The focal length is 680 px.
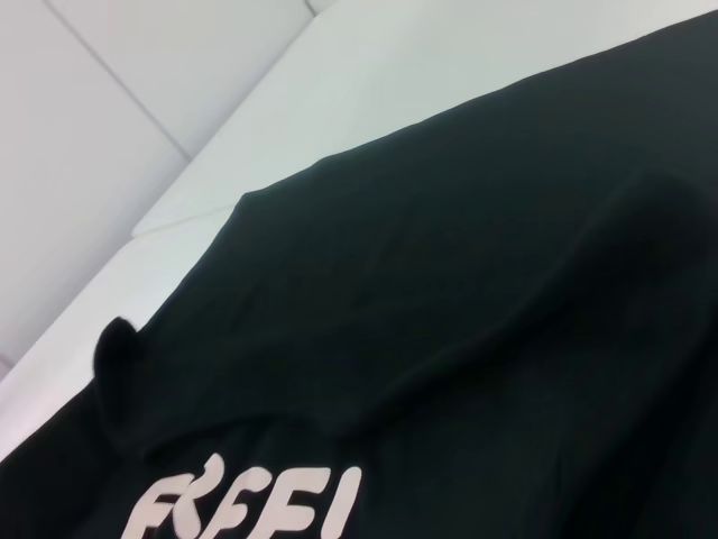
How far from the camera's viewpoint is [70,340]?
29.52 inches

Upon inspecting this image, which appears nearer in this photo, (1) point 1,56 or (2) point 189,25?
(1) point 1,56

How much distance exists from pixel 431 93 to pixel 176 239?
0.345 metres

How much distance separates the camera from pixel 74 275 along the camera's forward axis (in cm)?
93.1

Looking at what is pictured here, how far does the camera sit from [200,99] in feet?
3.474

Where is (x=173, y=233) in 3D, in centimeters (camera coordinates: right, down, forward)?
(-23.0, -4.7, 81.4)

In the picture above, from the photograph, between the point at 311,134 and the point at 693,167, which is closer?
the point at 693,167

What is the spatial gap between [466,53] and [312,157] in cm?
18.2

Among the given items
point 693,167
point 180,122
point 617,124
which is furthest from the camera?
point 180,122

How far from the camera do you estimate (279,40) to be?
1161mm

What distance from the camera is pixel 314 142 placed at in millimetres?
729

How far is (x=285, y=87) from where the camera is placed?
0.986m

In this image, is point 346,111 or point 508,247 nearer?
point 508,247

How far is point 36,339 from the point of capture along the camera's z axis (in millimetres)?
897

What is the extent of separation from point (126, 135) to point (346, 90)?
1.209 ft

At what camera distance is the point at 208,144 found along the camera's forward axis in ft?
3.376

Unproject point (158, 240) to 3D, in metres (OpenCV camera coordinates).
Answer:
(-0.251, -0.038, 0.827)

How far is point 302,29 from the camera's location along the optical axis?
119.3cm

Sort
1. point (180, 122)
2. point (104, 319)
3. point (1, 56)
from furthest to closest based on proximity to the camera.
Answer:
point (180, 122) > point (1, 56) > point (104, 319)

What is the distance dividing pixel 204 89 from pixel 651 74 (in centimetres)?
79.9

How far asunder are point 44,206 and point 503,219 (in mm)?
724

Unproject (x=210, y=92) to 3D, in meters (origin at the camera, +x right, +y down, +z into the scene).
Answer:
(-0.243, -0.282, 1.071)

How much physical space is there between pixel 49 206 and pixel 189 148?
226mm
